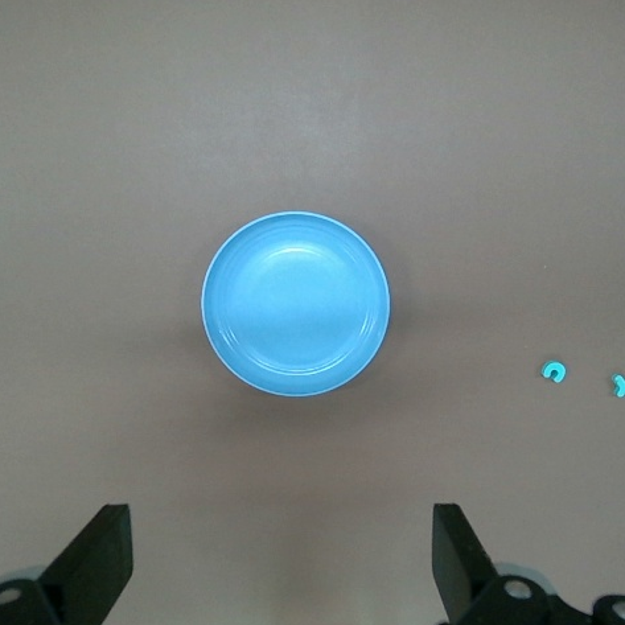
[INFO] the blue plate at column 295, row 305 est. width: 19.6 centimeters
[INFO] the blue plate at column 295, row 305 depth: 55.6 centimeters
